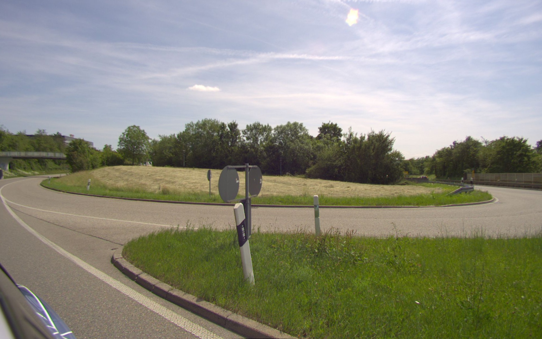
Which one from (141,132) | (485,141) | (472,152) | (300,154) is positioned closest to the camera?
(300,154)

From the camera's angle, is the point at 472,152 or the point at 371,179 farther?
the point at 472,152

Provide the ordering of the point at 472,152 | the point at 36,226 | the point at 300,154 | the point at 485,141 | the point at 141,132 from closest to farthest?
1. the point at 36,226
2. the point at 300,154
3. the point at 485,141
4. the point at 472,152
5. the point at 141,132

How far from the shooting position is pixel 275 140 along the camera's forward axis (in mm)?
53552

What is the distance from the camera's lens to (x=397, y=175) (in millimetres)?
39281

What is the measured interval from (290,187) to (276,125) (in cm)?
3110

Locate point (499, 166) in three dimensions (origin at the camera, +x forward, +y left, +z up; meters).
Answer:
(50.66, -41.86, 0.38)

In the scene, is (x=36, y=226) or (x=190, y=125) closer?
(x=36, y=226)

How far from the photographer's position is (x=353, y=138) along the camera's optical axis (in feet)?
138

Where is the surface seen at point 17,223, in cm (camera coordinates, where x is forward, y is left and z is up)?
(847, 750, -161)

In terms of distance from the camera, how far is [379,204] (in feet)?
43.8

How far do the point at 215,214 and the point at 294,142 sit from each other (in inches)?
1604

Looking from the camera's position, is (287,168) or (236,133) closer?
(287,168)

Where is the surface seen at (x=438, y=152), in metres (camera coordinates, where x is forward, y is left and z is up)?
(78.23, -47.61, 4.31)

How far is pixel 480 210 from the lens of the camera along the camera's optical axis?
40.3ft

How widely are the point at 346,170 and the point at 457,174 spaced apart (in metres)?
44.9

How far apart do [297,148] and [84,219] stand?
1681 inches

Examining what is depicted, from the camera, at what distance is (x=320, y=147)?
50.1 metres

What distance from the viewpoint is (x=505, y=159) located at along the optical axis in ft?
168

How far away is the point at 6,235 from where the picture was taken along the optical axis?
22.6 feet

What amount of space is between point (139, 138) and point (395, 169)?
60.7 m

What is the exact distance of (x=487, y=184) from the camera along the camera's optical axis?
1983 inches

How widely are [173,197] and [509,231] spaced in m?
14.0
